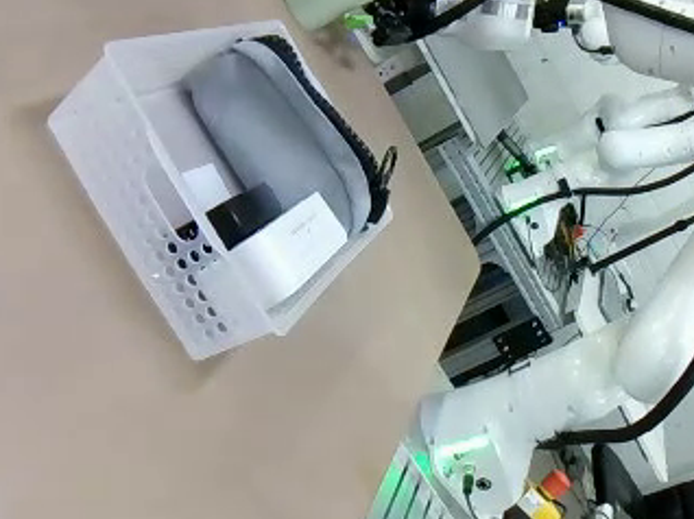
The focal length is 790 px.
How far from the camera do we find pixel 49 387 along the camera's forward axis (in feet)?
1.354

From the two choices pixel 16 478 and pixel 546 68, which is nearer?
pixel 16 478

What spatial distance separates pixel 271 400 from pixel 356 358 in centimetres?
15.2

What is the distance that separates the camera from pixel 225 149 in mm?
662

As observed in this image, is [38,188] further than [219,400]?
No

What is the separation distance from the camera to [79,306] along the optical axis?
0.460m

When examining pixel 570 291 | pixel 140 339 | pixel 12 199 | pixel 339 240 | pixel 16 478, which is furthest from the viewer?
pixel 570 291

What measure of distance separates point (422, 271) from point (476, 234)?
116.3cm

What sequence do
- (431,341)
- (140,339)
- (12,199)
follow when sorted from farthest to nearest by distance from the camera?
(431,341), (140,339), (12,199)

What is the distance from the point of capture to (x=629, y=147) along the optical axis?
223.4cm

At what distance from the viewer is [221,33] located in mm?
614

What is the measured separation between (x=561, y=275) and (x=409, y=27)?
1.484 m

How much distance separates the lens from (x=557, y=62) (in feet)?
9.359

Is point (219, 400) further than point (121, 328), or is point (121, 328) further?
point (219, 400)

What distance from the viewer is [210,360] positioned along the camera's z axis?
1.777 feet

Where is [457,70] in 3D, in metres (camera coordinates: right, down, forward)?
(0.290, -0.518, 2.114)

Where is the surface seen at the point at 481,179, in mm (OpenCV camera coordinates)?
(363, -221, 2145)

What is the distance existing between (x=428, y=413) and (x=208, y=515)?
626mm

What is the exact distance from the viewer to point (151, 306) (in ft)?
1.690

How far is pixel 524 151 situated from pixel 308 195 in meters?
2.086

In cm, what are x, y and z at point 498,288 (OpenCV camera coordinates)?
(48.0, 9.1, 248.6)

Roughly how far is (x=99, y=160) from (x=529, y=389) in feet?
2.257

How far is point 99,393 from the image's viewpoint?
0.443m
